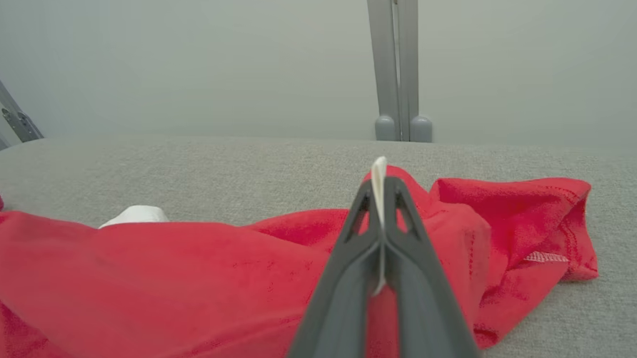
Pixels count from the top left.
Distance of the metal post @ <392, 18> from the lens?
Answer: roughly 52.7 centimetres
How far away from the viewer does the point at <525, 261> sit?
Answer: roughly 19.0 centimetres
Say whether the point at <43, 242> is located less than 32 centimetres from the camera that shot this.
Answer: yep
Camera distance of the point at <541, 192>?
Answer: roughly 18.5 centimetres
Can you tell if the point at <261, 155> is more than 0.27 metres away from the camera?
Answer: yep
